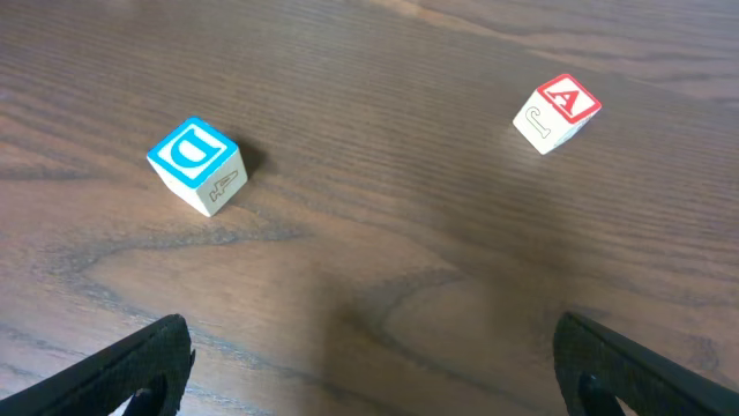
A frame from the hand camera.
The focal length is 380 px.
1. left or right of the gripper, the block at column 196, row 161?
left
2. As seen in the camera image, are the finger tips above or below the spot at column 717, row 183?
below
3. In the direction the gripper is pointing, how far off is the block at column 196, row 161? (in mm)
87 mm
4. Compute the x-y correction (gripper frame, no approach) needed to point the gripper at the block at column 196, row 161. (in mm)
76 mm left; 21 mm up
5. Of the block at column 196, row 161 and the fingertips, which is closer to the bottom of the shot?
the fingertips
